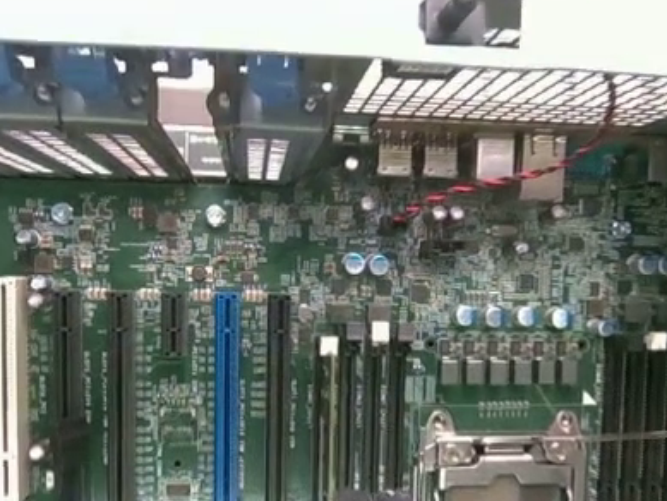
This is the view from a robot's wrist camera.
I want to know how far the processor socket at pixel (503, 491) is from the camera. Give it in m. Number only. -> 0.282
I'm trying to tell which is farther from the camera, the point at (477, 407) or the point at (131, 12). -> point at (477, 407)
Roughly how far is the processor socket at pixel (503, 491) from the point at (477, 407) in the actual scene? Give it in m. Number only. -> 0.038
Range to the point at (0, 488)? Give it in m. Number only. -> 0.248
